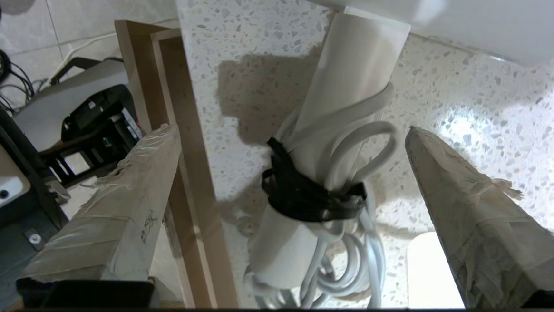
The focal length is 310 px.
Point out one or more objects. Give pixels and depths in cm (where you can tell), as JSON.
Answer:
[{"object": "black strap", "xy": [310, 195], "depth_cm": 15.6}, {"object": "cord", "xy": [379, 128]}]

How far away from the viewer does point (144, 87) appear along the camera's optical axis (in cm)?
62.9

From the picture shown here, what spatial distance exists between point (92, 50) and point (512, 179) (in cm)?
120.1

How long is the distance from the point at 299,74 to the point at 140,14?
1000 millimetres

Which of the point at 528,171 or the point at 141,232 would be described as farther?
the point at 528,171

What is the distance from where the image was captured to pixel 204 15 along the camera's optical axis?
0.201m

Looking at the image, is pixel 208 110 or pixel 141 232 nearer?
pixel 141 232

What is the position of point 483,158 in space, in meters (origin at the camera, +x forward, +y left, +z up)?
(0.192, -0.127, -0.001)

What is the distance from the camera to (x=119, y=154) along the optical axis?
899 millimetres

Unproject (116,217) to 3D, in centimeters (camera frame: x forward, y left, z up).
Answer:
(7.6, 4.0, -1.5)

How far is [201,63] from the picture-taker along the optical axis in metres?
0.210

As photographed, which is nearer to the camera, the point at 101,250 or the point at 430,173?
the point at 101,250

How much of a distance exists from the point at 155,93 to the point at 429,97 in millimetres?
595

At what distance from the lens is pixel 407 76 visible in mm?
189

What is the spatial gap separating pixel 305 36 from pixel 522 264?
164mm

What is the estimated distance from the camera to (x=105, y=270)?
0.064 metres

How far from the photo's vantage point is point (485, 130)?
188mm

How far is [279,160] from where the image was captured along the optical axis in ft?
0.530
